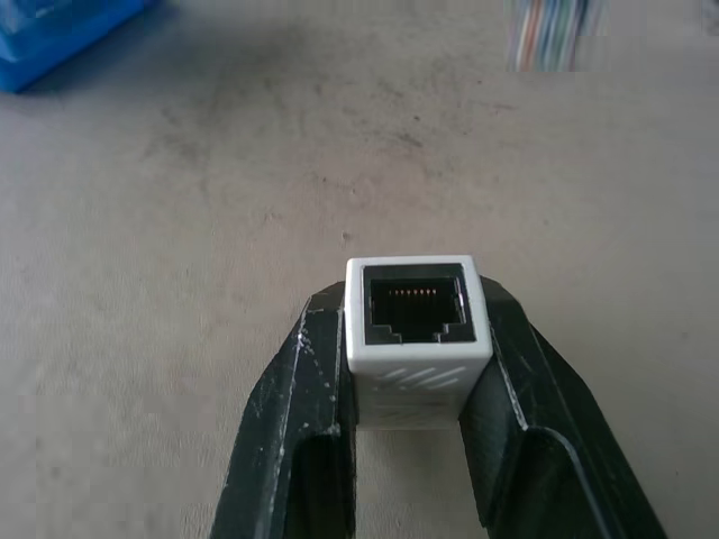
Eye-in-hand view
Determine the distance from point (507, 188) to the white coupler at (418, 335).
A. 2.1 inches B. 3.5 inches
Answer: B. 3.5 inches
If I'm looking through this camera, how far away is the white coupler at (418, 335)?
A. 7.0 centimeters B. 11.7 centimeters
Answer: A. 7.0 centimeters
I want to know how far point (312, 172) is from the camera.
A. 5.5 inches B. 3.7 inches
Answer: A. 5.5 inches
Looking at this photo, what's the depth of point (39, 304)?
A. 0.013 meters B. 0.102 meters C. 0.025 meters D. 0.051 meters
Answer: B. 0.102 meters
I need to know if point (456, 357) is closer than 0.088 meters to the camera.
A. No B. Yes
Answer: B. Yes
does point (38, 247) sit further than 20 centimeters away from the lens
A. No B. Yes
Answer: A. No
